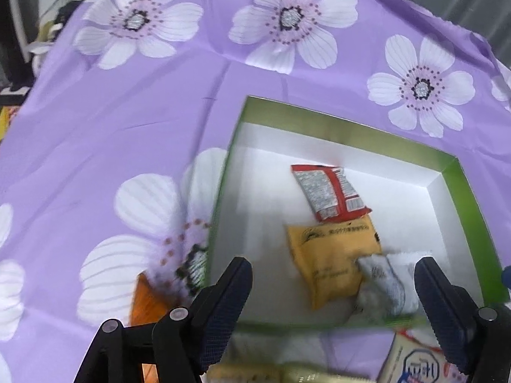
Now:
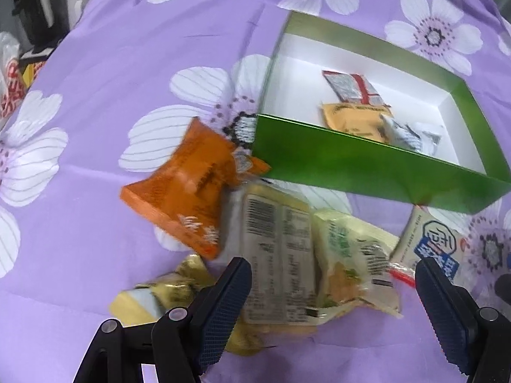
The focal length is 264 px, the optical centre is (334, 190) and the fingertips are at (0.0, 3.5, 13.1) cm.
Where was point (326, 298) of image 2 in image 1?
out of view
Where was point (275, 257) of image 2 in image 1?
out of view
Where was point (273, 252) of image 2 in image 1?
out of view
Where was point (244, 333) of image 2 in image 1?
out of view
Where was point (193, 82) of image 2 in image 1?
[139, 200]
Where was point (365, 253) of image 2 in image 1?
out of view
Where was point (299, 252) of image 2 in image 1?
out of view
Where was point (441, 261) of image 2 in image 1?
out of view
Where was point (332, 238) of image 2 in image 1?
out of view
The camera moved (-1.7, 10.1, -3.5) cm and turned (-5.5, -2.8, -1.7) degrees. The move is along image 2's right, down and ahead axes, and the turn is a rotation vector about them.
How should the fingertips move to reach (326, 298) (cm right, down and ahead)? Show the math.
Match in image 1: out of view, so can't triangulate
Depth by eye: about 15.2 cm
Right of the camera: about -0.5 cm
Down from the camera: about 6.6 cm
From the fingertips = (right, down, depth) - fingertips = (-0.5, 6.6, 15.2) - (0.0, 3.5, 13.1) = (-0.5, 3.1, 2.1) cm
Between the fingers? no
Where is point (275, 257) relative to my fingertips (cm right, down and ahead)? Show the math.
Match in image 1: out of view, so can't triangulate
Depth by eye: about 16.0 cm
Right of the camera: about -3.7 cm
Down from the camera: about 4.3 cm
From the fingertips = (right, down, depth) - fingertips = (-3.7, 4.3, 16.0) - (0.0, 3.5, 13.1) = (-3.7, 0.8, 2.9) cm
Between the fingers? no
